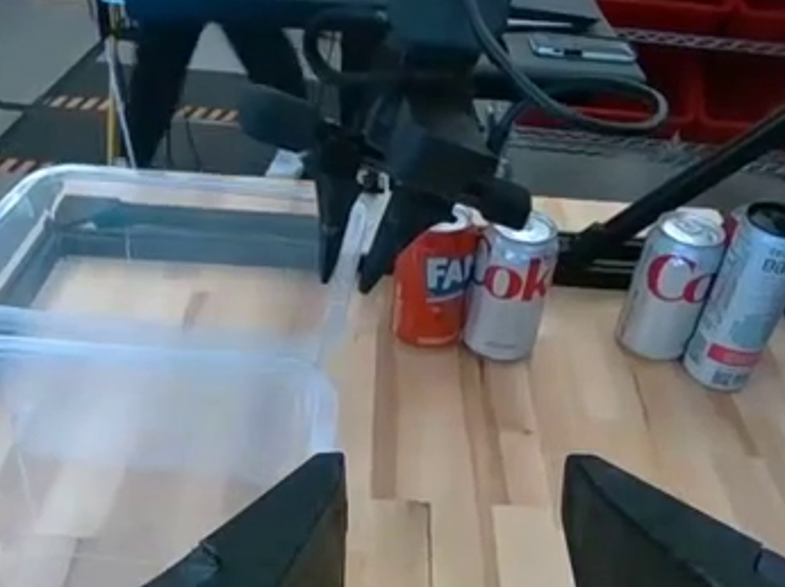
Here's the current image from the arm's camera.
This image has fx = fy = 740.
If this photo were mirrored horizontally, would the silver can @ (681, 258) appear to the right or left of the red can @ (433, 265)?
Answer: Left
If the robot clears objects from left to right in the image, which does it pick first, the silver can @ (681, 258) or the red can @ (433, 265)?
Answer: The red can
